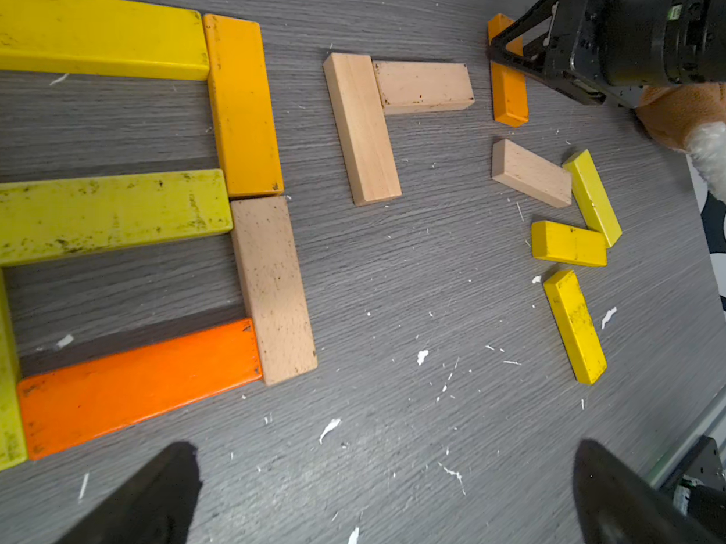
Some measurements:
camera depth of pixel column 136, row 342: 19 centimetres
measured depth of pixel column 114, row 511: 7 centimetres
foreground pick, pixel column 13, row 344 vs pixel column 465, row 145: pixel column 13, row 344
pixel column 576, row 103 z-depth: 40 centimetres
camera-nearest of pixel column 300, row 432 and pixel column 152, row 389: pixel column 152, row 389
